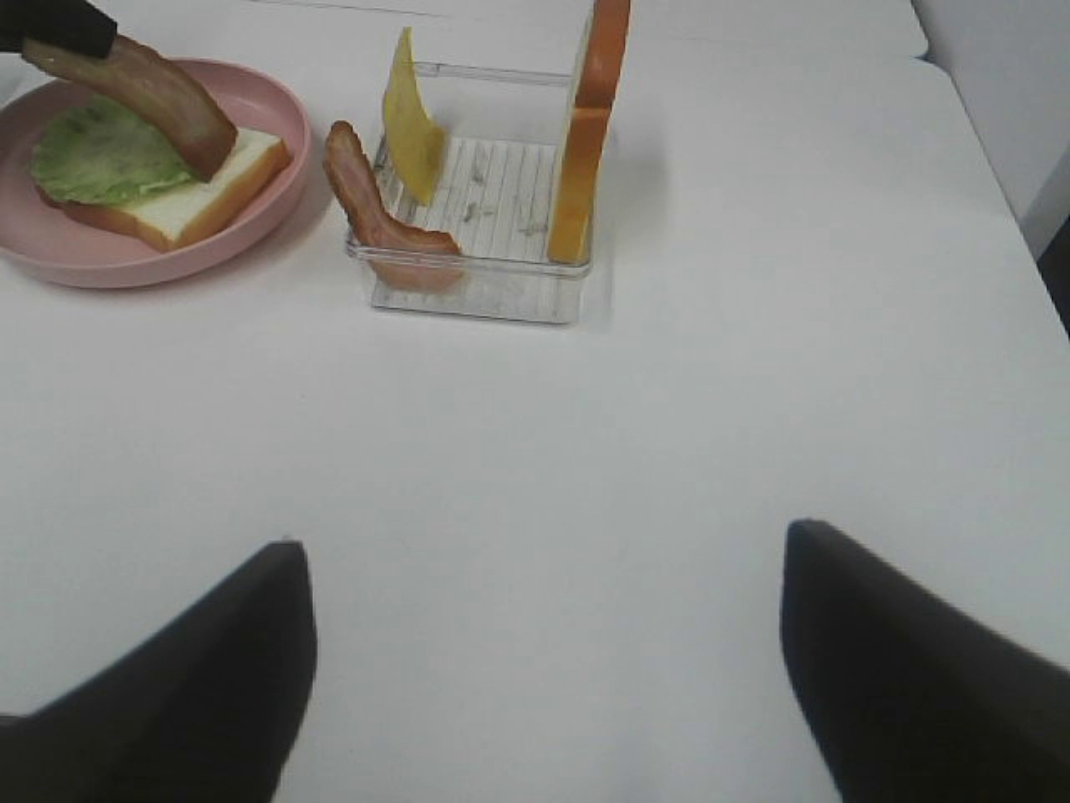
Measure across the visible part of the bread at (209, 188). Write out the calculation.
True size ≈ 11.5 cm
Endpoints: (108, 230), (289, 157)
Apparent size = √((289 − 108)² + (230 − 157)²) = 195 px
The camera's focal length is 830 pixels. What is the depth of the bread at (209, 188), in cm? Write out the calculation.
Depth = focal length × true size / apparent size = 830 × 11.5 / 195 = 48.9 cm
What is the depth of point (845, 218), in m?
0.540
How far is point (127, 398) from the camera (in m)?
0.424
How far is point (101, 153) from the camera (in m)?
0.506
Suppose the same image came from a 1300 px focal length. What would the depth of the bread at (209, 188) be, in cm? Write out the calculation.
Depth = focal length × true size / apparent size = 1300 × 11.5 / 195 = 76.7 cm
